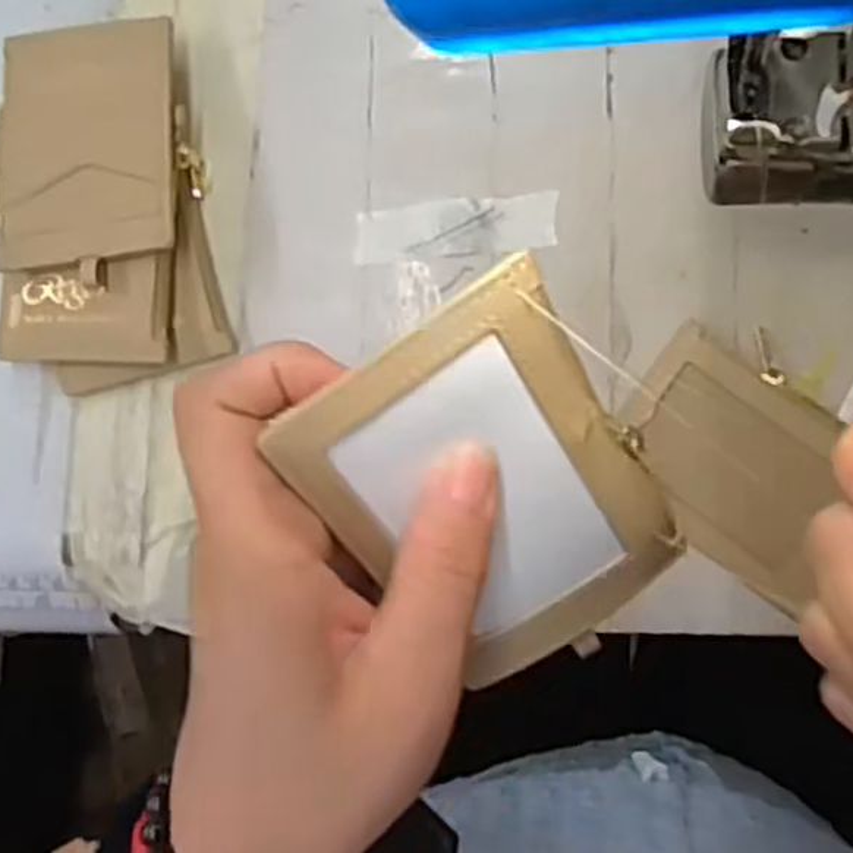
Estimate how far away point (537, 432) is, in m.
0.251
